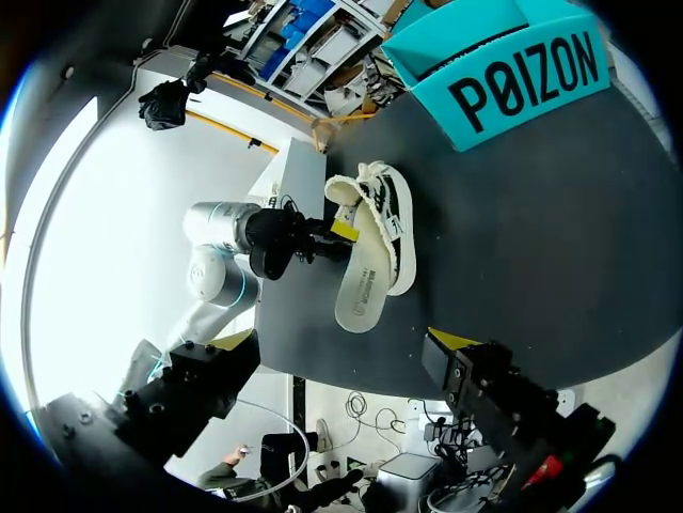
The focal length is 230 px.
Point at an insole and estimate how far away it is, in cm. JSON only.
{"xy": [364, 289], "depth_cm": 29.0}
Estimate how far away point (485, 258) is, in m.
0.259
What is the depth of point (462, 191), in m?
0.307
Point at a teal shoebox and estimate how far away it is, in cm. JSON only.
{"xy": [477, 86], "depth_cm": 19.7}
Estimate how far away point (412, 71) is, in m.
0.387
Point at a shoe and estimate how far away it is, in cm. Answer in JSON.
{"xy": [323, 446], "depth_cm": 125.9}
